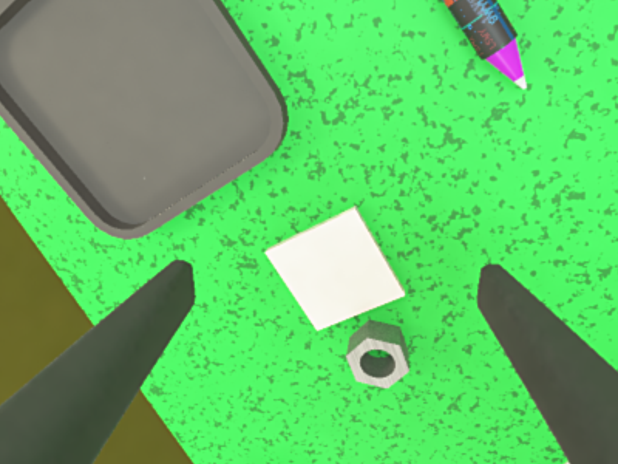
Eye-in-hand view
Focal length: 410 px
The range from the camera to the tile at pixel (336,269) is 234 millimetres.
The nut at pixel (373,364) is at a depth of 255 millimetres.
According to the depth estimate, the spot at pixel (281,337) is 269 millimetres from the camera.
